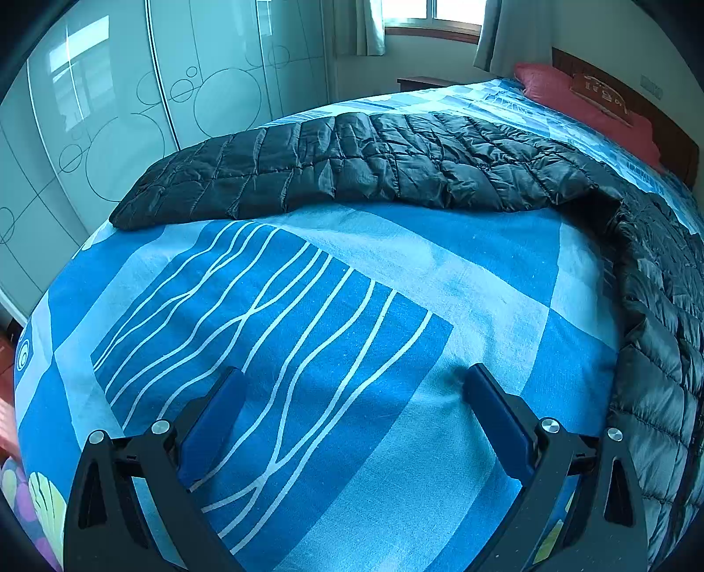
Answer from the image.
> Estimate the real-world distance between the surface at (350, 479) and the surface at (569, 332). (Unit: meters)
0.134m.
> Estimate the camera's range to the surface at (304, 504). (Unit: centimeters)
7.7cm.
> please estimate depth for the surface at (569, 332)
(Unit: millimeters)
116mm.
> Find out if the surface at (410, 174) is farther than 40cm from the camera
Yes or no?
No.
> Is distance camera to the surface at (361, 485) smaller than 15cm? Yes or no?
Yes.
